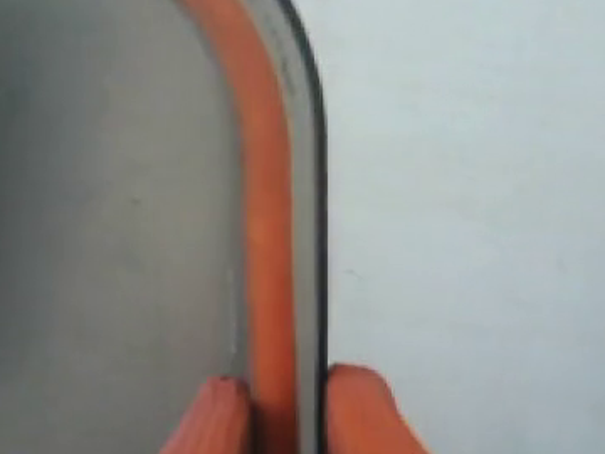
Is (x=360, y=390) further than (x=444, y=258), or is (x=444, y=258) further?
(x=444, y=258)

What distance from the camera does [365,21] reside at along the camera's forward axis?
0.277 meters

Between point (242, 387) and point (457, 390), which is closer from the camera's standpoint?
point (242, 387)

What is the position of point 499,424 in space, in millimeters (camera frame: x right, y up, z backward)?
(59, -60, -253)

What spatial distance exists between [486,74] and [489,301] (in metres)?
0.073

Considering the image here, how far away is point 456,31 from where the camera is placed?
0.273 meters

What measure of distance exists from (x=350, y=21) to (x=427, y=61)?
2.9cm

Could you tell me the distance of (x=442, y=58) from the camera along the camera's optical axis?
10.72 inches

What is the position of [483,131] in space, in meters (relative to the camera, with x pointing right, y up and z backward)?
(0.058, 0.031, -0.267)

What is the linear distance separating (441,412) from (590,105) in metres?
0.108

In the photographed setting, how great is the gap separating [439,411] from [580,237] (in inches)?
2.72

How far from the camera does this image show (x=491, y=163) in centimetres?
26.5

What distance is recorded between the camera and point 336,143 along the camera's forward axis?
10.66 inches

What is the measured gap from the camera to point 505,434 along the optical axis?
0.252 m

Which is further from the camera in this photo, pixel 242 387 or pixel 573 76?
pixel 573 76

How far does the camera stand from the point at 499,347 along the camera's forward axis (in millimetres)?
257

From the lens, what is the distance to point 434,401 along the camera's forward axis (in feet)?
0.840

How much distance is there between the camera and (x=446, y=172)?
266mm

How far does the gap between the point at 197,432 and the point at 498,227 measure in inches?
7.16

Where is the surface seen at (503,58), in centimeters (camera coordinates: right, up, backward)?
(6.5, 5.5, -27.0)

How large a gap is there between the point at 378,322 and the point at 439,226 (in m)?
0.036
